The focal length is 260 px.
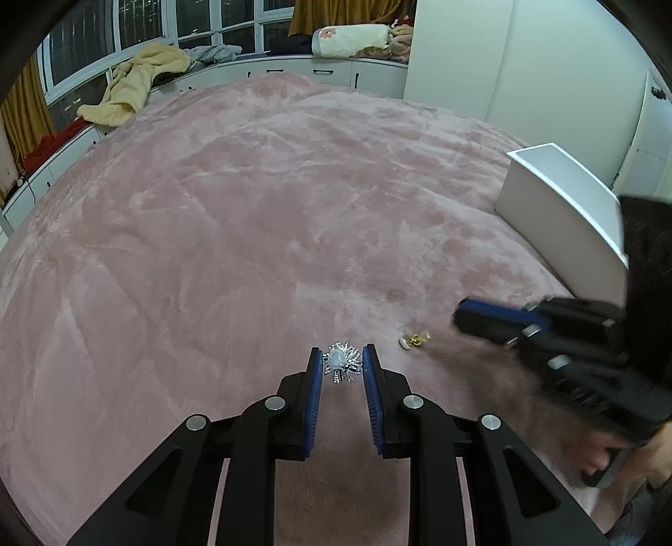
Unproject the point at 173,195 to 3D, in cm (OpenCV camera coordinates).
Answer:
(-19.7, -11.2, 24.8)

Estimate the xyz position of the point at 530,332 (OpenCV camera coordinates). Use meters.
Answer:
(0.099, 0.022, 0.105)

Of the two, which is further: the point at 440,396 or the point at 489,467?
the point at 440,396

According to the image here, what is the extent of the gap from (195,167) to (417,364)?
0.349 m

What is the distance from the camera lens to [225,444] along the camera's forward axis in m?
0.062

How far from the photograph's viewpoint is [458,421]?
0.072 m

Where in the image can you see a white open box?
(563, 206)

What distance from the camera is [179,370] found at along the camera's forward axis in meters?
0.163

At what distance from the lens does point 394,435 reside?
0.223ft

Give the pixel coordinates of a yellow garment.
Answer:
(135,84)

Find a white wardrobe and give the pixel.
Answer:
(483, 55)

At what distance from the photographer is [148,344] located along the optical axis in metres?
0.168

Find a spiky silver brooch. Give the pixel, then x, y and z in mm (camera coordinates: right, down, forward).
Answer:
(341, 362), at (1, 32, 112)

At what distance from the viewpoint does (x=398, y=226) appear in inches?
10.12

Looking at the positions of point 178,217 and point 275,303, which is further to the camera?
point 178,217

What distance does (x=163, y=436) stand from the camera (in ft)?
0.438

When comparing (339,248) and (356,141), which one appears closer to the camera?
(339,248)

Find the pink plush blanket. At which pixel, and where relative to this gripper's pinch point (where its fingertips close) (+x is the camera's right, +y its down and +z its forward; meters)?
(252, 235), offset (-0.082, -0.086, 0.104)

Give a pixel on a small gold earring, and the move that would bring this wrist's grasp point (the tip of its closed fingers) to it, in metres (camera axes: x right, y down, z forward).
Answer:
(414, 338), offset (0.060, 0.004, 0.064)

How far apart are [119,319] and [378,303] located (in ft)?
0.780

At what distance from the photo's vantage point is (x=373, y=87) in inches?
44.95

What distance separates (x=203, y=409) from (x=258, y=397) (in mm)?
43

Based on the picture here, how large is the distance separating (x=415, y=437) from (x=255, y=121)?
494 mm
